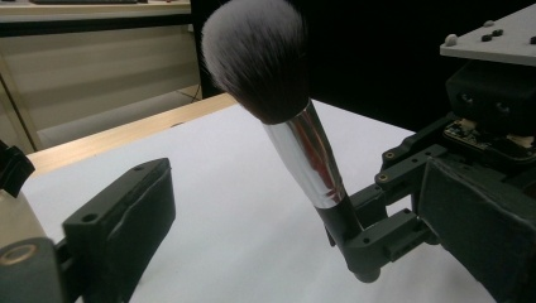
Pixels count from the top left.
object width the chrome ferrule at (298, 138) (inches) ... 0.7
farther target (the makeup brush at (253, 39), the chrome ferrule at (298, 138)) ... chrome ferrule
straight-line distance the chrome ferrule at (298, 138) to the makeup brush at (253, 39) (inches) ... 1.5
